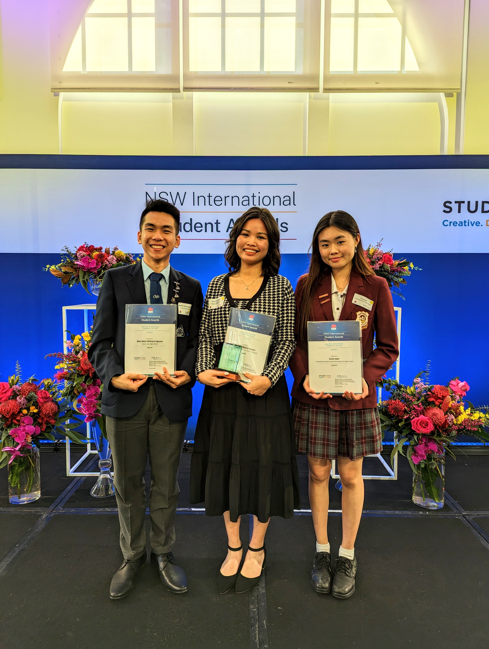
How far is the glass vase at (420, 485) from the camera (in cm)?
261.9
